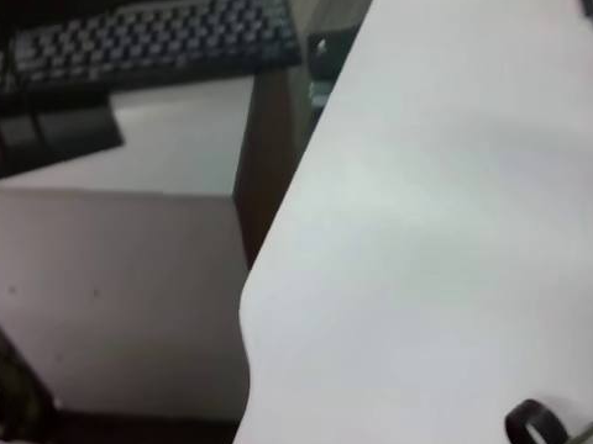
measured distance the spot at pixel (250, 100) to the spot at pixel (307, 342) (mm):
433
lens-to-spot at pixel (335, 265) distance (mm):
360
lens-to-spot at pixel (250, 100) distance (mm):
730
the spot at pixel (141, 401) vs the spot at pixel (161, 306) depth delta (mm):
184
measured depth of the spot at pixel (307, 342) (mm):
335
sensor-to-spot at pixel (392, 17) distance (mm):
473
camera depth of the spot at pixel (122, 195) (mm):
666
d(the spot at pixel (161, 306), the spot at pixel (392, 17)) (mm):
435
